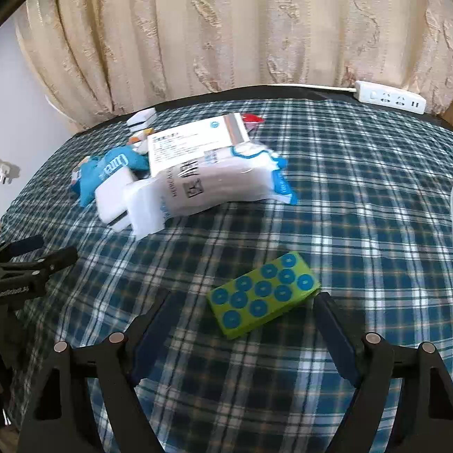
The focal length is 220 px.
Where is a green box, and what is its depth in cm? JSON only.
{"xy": [252, 299], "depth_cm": 11.5}
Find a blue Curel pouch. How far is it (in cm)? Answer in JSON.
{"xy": [97, 170], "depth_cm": 20.5}
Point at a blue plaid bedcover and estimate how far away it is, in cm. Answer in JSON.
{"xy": [372, 176], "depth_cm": 18.4}
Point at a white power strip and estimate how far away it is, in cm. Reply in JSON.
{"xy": [368, 92], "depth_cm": 31.0}
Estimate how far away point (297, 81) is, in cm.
36.7
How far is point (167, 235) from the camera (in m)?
0.17
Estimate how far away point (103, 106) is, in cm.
43.2
